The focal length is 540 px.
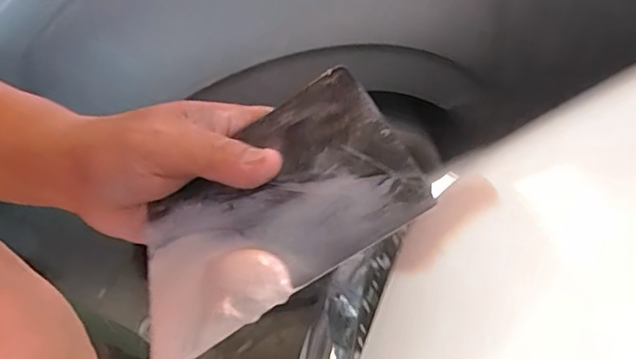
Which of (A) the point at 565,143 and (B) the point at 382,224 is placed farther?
(A) the point at 565,143

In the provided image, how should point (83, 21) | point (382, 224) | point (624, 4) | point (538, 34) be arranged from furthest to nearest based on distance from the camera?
point (83, 21), point (538, 34), point (624, 4), point (382, 224)

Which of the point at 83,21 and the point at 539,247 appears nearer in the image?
the point at 539,247

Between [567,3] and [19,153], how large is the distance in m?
1.346

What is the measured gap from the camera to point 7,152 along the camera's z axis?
30.6 cm

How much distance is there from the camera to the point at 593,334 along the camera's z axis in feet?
1.665

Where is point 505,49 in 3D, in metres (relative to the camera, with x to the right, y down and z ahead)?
(0.520, -0.360, 1.456)

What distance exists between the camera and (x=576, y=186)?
1.815ft

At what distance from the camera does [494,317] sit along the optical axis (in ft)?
1.817

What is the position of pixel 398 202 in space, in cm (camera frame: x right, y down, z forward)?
(3.3, 0.9, 21.7)

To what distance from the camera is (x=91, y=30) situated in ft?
5.400

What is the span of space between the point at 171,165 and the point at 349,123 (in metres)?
0.085

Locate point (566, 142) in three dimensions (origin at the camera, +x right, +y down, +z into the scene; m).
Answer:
(0.282, -0.042, 0.592)

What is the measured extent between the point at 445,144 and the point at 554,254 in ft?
2.284

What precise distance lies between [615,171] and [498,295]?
0.177 metres

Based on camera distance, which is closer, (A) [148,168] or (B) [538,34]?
(A) [148,168]

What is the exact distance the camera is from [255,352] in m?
1.523

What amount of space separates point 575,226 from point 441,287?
0.504 ft

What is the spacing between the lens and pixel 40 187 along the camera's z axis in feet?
1.012

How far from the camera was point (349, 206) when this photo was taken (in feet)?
0.749

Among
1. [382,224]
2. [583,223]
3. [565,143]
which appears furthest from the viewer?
[565,143]

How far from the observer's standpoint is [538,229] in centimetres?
55.9

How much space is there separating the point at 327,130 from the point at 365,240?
6.1 cm
